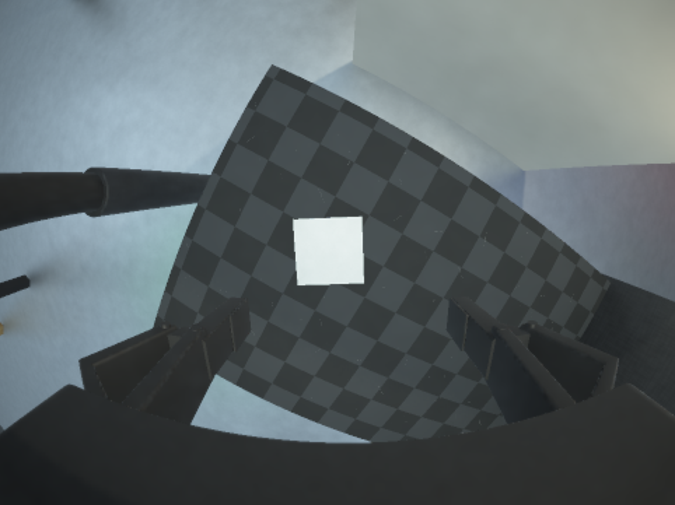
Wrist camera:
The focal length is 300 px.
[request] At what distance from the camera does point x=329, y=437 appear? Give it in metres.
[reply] 1.281 m.
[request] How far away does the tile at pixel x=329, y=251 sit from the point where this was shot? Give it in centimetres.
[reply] 43.4 cm.
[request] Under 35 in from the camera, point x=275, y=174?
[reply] Yes.
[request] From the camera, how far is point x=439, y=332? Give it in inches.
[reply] 18.2 in.
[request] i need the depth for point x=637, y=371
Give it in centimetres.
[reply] 30.2 cm.
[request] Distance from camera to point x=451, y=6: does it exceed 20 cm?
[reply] Yes.
